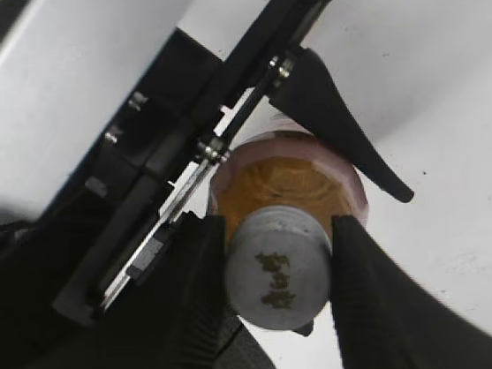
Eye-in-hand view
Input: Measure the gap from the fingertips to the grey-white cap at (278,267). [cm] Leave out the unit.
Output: 1.6
